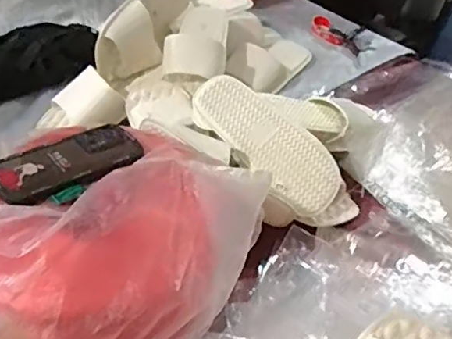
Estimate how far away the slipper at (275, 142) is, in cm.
74.3
